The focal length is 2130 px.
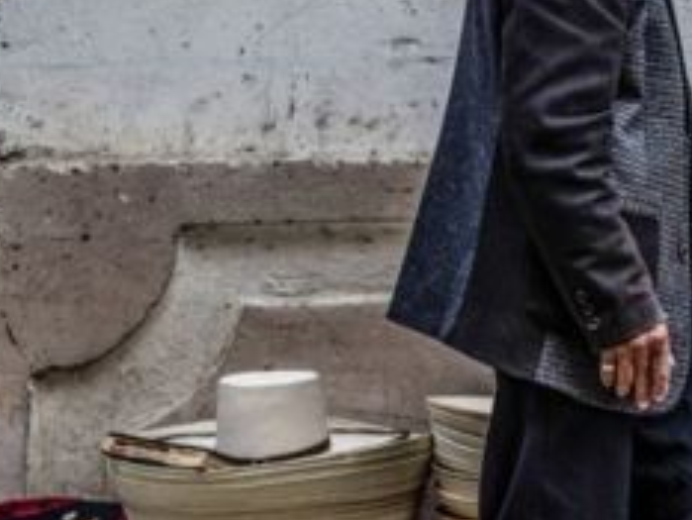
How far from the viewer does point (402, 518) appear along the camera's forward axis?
391 cm

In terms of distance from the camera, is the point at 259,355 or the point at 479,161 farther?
the point at 259,355

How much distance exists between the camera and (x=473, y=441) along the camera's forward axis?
3.89 metres

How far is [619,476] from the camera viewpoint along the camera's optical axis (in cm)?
334

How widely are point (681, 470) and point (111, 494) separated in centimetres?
138

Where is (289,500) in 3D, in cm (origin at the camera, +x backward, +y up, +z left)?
(-375, -42, 10)

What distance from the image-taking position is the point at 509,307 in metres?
3.33

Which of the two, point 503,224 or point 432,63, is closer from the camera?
point 503,224

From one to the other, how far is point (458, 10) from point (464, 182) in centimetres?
95

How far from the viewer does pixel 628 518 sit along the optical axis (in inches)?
134

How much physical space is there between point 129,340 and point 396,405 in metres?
0.54

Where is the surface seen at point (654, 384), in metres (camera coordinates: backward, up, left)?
(-3.26, -0.19, -0.47)

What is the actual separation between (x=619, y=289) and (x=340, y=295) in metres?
1.15

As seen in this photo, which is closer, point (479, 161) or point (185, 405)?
point (479, 161)

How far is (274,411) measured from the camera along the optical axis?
3.77m

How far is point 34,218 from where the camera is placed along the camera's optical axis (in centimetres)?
429

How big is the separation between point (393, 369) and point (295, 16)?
2.42 feet

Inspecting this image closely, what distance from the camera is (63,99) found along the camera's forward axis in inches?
171

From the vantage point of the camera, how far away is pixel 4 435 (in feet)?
14.3

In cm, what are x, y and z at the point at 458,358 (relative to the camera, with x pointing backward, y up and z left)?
(-423, -19, -22)

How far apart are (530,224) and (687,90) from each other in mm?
430
